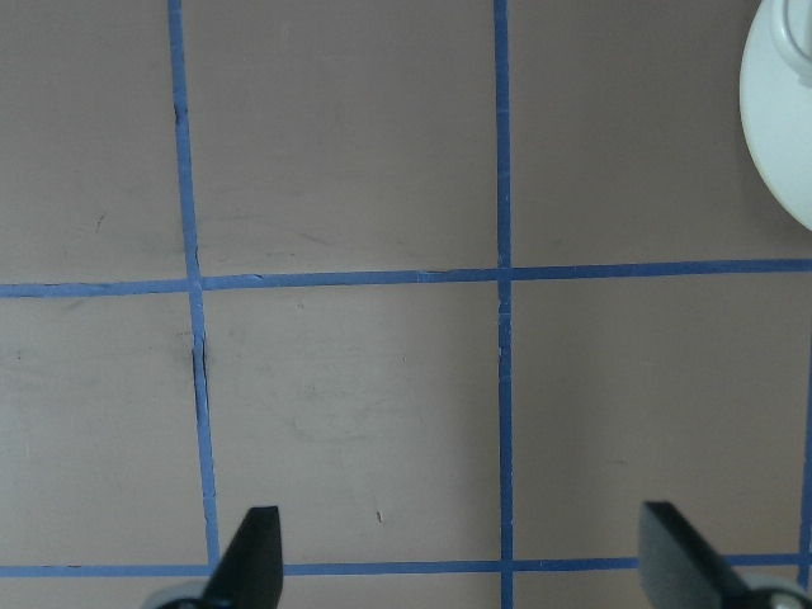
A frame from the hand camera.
sideways move to the pot at (780,112) (inches):
9 to the right
Image up/down needed from the tool axis for the pot at (780,112):
up
